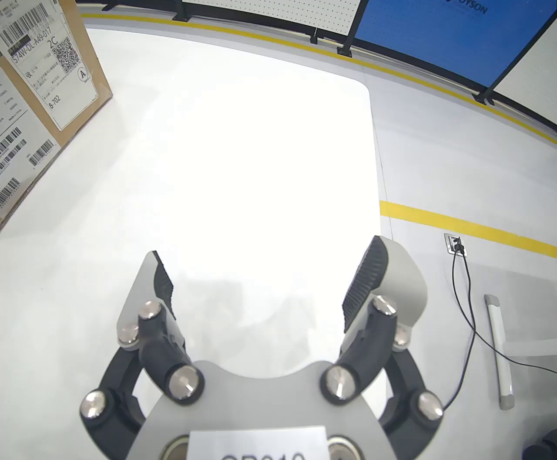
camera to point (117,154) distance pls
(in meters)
around 0.233 meters
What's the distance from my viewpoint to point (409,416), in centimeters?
around 6.0 centimeters
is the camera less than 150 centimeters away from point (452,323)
yes
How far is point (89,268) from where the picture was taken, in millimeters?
around 181 millimeters
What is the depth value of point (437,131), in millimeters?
around 1594 millimeters
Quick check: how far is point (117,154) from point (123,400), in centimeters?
around 25.6 centimeters
